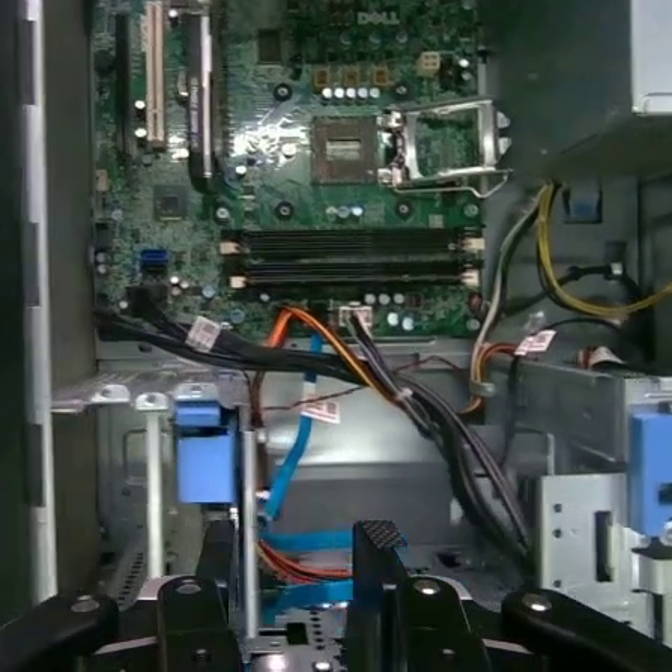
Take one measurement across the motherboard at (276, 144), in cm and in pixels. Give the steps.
Actual size ≈ 24.3 cm
Edge pixels: (96, 144), (484, 144)
Apparent size = 484 − 96 = 388 px
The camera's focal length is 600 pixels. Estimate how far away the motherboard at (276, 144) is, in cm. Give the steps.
Distance = focal length × actual size / apparent size = 600 × 24.3 / 388 = 37.6 cm
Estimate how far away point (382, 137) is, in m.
0.377
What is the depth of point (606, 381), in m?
0.247
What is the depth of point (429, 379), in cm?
39.1
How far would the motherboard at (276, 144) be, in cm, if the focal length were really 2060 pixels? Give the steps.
Distance = focal length × actual size / apparent size = 2060 × 24.3 / 388 = 129.0 cm
